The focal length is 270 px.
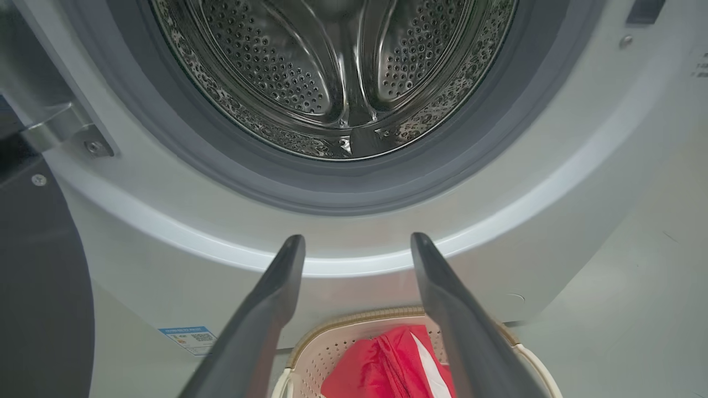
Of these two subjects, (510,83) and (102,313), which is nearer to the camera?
(510,83)

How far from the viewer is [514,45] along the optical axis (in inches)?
7.88

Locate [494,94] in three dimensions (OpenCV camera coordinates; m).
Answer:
(0.113, -0.096, 0.216)

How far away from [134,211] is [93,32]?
14.5 centimetres

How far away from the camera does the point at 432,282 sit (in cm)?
8.0

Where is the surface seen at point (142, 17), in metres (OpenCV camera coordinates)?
(-0.134, -0.122, 0.160)

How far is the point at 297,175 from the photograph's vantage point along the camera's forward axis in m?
0.25

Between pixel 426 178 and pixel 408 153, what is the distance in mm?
32

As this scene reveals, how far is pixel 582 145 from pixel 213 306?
16.23 inches

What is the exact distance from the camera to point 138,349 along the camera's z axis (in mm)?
389

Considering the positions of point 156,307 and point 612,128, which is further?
point 156,307

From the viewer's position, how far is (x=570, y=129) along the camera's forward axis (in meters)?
0.22

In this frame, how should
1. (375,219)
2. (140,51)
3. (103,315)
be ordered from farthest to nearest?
1. (103,315)
2. (375,219)
3. (140,51)

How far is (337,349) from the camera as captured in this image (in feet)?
1.16

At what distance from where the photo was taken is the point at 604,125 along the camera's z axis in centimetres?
21.6

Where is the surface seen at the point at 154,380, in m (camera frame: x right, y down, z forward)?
(-0.286, 0.239, 0.365)

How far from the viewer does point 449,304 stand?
0.241 ft

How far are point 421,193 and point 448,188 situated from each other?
27 mm

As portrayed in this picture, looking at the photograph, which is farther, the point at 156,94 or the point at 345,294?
the point at 345,294

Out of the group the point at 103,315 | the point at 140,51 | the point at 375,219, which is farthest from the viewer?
the point at 103,315

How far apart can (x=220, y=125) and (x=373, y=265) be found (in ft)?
0.68

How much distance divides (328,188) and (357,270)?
0.340 feet

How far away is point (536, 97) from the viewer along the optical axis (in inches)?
7.98
